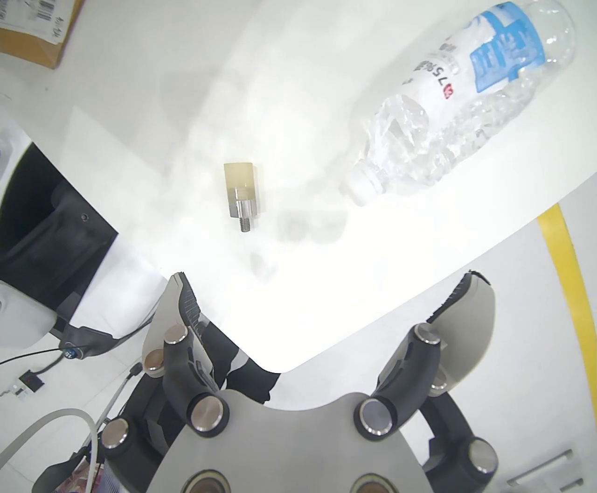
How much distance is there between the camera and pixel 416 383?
67mm

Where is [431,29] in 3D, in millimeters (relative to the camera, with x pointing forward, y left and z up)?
(167, -114, 184)

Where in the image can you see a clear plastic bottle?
[458, 103]

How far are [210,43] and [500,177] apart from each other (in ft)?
0.958

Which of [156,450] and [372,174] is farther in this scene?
[372,174]

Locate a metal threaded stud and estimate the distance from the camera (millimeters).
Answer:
[240, 191], 203 millimeters

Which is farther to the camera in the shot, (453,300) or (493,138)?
(493,138)

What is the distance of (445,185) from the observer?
20.8cm

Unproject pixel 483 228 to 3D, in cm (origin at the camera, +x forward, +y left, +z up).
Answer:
(21.8, -19.1, 2.1)

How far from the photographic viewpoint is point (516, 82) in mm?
135

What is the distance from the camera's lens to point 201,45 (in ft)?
0.595

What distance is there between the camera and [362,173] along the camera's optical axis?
0.172 metres

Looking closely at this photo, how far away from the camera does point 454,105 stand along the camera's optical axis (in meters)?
0.142

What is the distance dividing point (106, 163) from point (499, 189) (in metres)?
0.393

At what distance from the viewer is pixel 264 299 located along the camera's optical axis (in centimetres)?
26.2

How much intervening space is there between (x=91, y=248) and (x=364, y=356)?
1.071 m

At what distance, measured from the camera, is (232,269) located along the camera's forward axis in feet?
0.824

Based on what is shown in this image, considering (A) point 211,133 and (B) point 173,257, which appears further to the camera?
(B) point 173,257

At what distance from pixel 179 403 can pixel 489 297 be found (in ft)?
0.374
